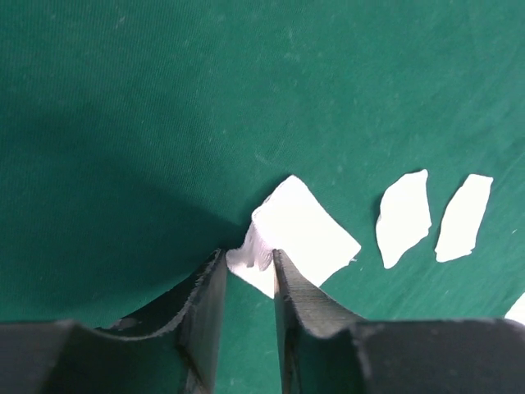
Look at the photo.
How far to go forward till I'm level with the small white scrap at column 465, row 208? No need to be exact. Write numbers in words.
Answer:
Eight centimetres
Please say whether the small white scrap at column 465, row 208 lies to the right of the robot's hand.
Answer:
Yes
